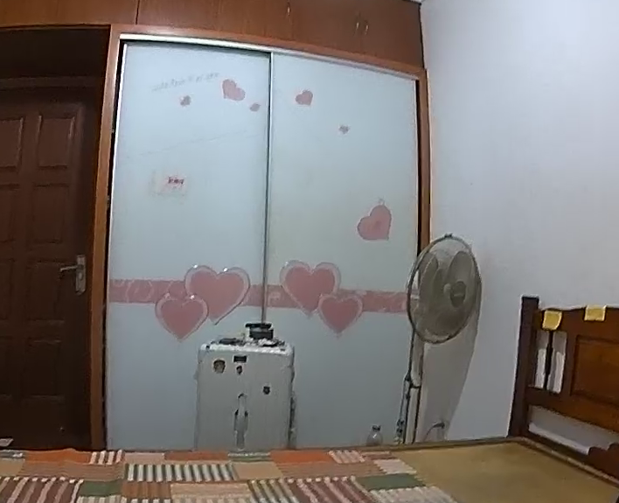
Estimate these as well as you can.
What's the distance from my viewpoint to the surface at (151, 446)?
216.2 cm
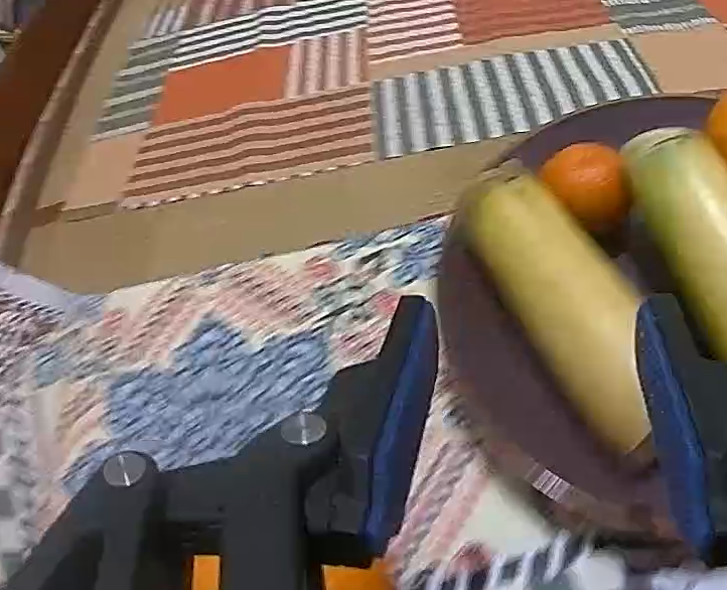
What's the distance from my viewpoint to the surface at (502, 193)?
20.4 cm
